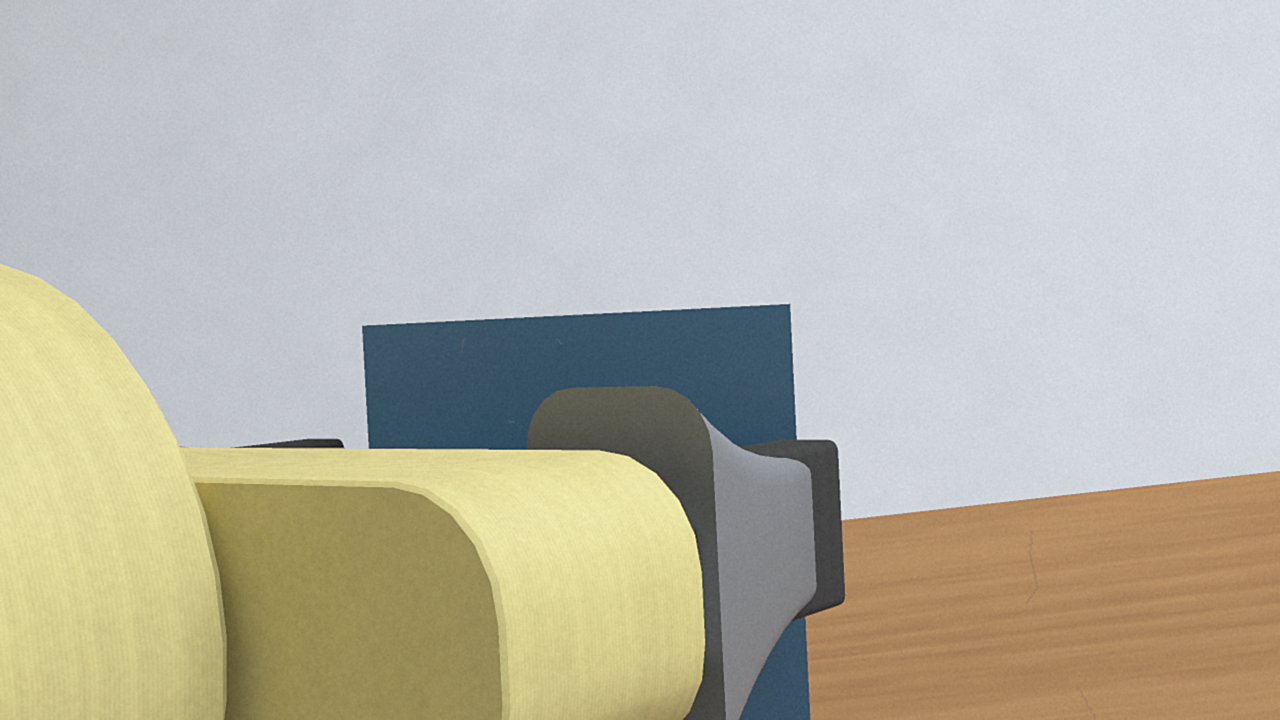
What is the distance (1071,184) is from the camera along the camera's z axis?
3.974 feet

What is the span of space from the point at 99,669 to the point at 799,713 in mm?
107

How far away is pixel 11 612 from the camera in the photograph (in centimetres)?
13.4

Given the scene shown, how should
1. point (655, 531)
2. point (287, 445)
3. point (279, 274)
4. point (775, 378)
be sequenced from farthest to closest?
1. point (279, 274)
2. point (287, 445)
3. point (775, 378)
4. point (655, 531)

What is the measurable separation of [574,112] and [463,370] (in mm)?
1035

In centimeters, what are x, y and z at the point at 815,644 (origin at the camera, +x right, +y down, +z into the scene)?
(3.7, 6.1, 37.1)

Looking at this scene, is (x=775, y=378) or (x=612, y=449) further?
(x=775, y=378)

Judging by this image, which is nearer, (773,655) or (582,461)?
(582,461)

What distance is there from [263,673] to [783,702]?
0.293 feet

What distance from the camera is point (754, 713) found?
0.223 metres

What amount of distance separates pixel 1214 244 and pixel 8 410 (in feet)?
3.745

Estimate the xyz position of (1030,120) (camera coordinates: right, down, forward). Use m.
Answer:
(0.278, -0.170, 1.235)

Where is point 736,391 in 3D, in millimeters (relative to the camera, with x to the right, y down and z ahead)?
(12, 4, 222)

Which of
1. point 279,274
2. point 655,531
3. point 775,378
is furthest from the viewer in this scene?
point 279,274

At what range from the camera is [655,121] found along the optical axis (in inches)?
48.61

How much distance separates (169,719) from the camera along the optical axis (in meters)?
0.146

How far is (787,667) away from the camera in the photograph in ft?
0.731

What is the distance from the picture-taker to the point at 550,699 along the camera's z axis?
140 mm

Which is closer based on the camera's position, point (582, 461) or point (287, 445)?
point (582, 461)

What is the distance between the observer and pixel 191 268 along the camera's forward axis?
1.182 metres

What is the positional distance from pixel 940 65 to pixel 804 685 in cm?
108.2

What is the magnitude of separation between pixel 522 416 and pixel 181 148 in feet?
3.487

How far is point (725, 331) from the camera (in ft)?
0.726
